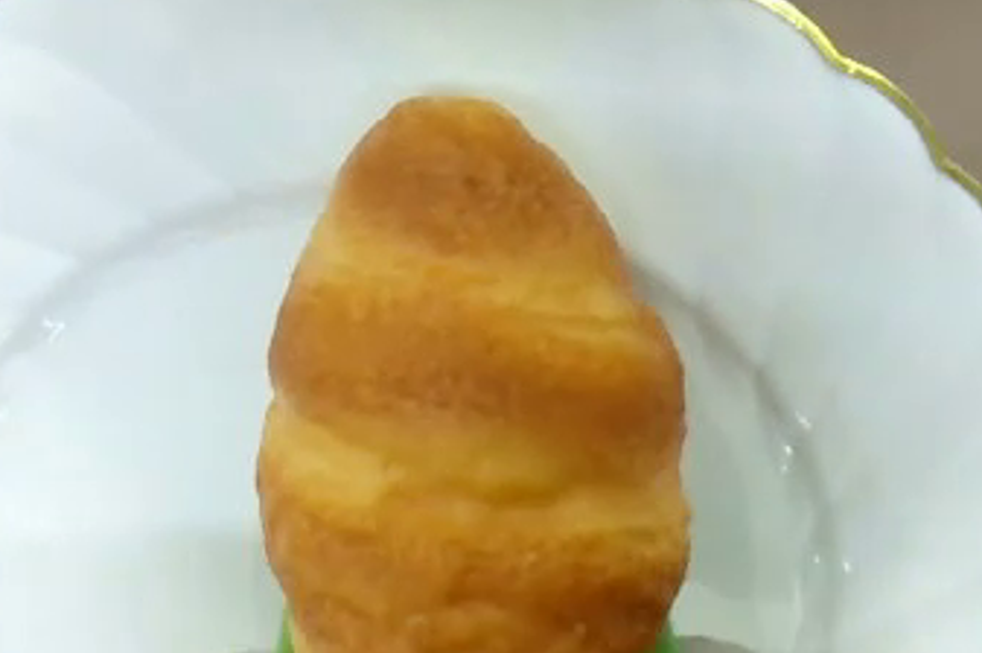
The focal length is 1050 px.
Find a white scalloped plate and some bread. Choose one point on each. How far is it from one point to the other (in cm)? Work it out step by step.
White scalloped plate: at (18, 368), depth ≈ 14.4 cm
Bread: at (479, 456), depth ≈ 10.3 cm
Difference across the image ≈ 6.4 cm
Depth difference = 14.4 − 10.3 = 4.1 cm
Straight-line distance = √(difference across the image² + depth difference²) = √(6.4² + 4.1²) = 7.6 cm
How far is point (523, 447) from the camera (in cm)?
10.3
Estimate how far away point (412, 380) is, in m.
0.10
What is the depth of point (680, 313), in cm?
13.9
